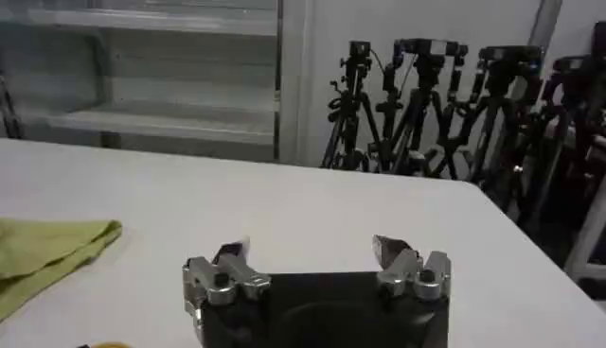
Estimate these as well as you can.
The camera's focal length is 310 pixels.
- Can you tell how far the spot at (380,78) is from the camera?
A: 220.2 cm B: 152.8 cm
- B
- If I'm looking through this camera, how far away is the shirt at (51,248)?
A: 36.6 cm B: 18.0 cm
- A
- From this vantage point, how far off is the spot at (179,27)?
A: 49.1 cm B: 103.5 cm C: 218.0 cm
- B
- Depth estimate for the spot at (269,102), please.
A: 74.0 cm B: 144.7 cm C: 19.4 cm D: 37.9 cm
- B
